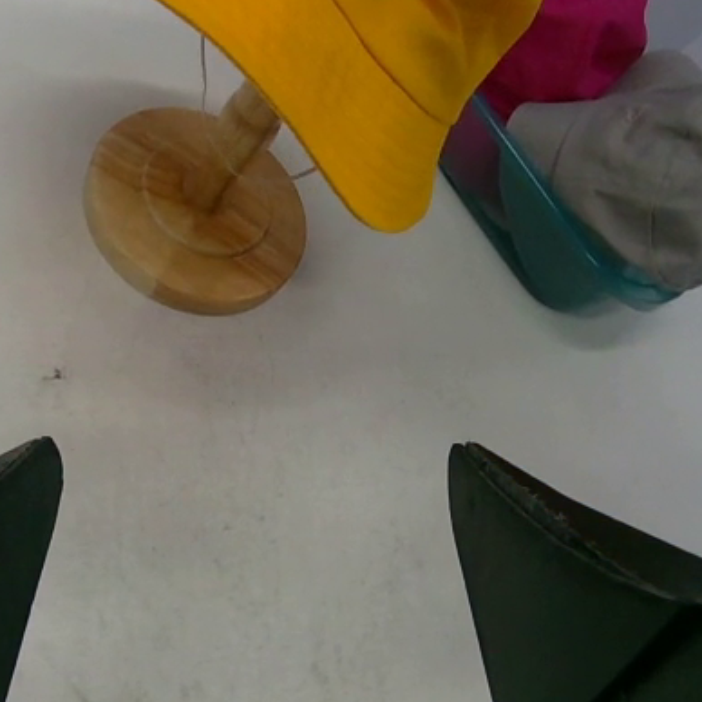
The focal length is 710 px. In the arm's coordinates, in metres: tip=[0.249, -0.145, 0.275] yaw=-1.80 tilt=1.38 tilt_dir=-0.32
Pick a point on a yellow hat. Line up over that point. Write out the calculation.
Yellow hat: at (366, 33)
Going straight down, the gripper lands at: (43, 613)
Error right in the image ≈ 0.046 m
Error up in the image ≈ 0.180 m
Image right, in the arm's axes = (cos(yaw), sin(yaw)) = (cos(-1.80), sin(-1.80)) = (-0.227, -0.974)
Image up, in the arm's axes = (-sin(yaw), cos(yaw)) = (0.974, -0.227)
Move = error right × image right + error up × image up = 0.046 × (-0.227, -0.974) + 0.180 × (0.974, -0.227) = (0.165, -0.086) m
Target = tip + move = (0.249, -0.145) + (0.165, -0.086) = (0.414, -0.231) m
Distance to move = √(0.165² + (-0.086)²) = 0.186 m
Lined up before moving (within 0.02 m)? 0.186 ≥ 0.02, so no
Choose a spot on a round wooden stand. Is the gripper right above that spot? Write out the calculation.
Round wooden stand: at (194, 208)
Going straight down, the gripper lands at: (43, 613)
Error right in the image ≈ 0.049 m
Error up in the image ≈ 0.252 m
Image right, in the arm's axes = (cos(yaw), sin(yaw)) = (cos(-1.80), sin(-1.80)) = (-0.227, -0.974)
Image up, in the arm's axes = (-sin(yaw), cos(yaw)) = (0.974, -0.227)
Move = error right × image right + error up × image up = 0.049 × (-0.227, -0.974) + 0.252 × (0.974, -0.227) = (0.234, -0.105) m
Target = tip + move = (0.249, -0.145) + (0.234, -0.105) = (0.483, -0.250) m
Distance to move = √(0.234² + (-0.105)²) = 0.256 m
Lined up (within 0.02 m)? 0.256 ≥ 0.02, so no
